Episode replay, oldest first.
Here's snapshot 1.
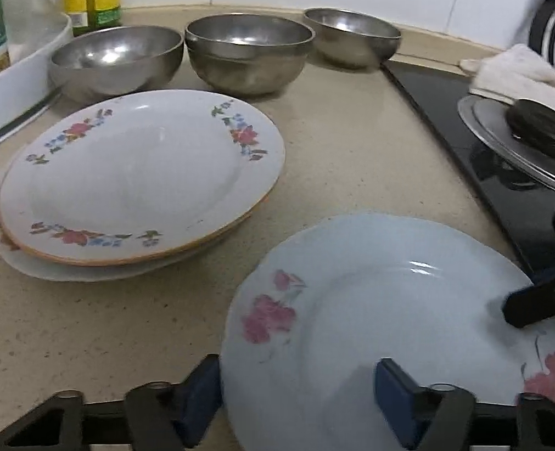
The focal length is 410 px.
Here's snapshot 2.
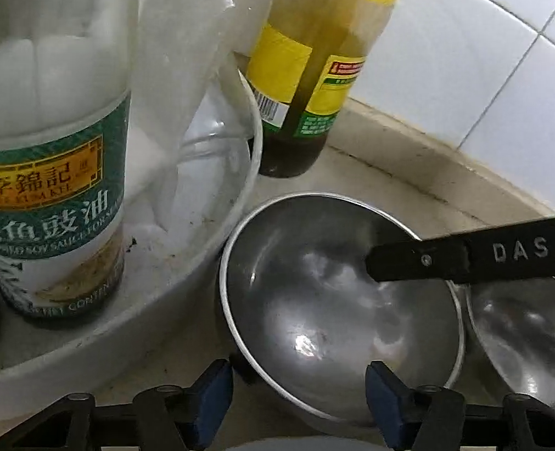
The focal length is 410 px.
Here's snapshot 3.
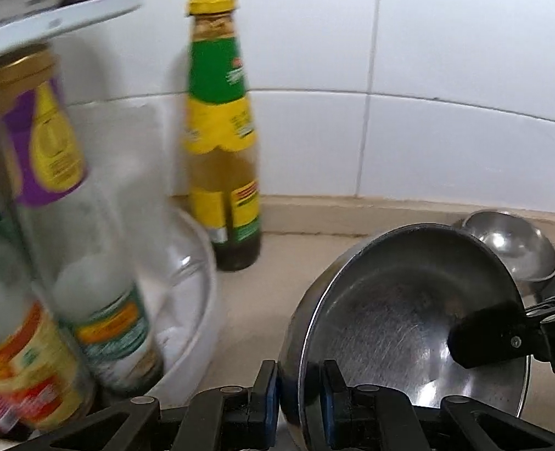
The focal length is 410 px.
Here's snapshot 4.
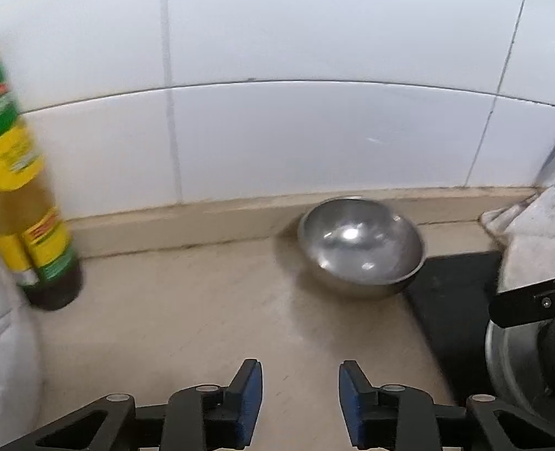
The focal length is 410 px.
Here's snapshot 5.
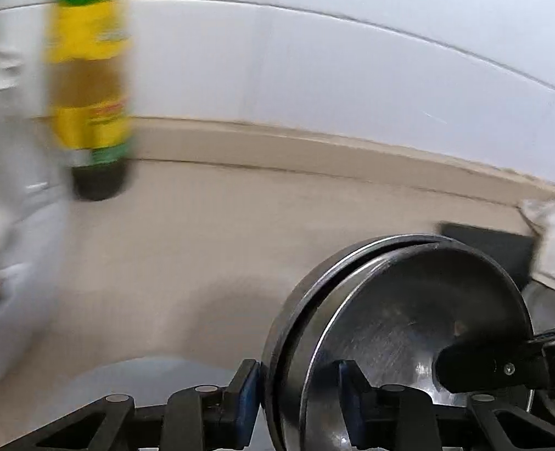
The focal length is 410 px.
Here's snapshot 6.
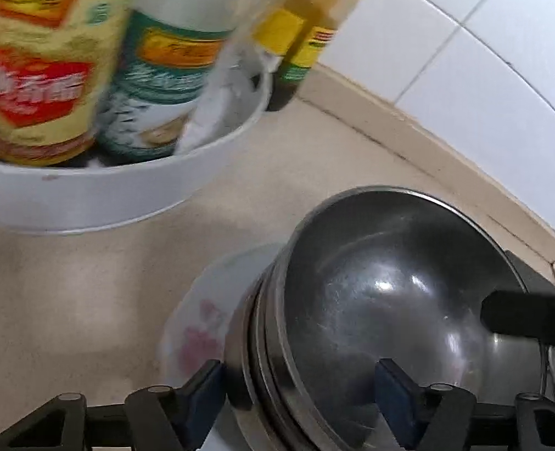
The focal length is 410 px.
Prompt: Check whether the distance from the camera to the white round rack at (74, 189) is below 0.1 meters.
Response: Nope

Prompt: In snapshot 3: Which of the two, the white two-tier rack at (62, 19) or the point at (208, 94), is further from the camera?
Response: That's the point at (208, 94).

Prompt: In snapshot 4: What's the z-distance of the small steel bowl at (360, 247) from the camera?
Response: 0.391 meters.

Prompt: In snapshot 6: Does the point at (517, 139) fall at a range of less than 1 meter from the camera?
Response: Yep

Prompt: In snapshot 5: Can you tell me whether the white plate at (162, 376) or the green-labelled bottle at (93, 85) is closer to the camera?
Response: The white plate is nearer.

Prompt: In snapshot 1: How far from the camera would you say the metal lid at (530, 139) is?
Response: 0.335 meters, roughly.

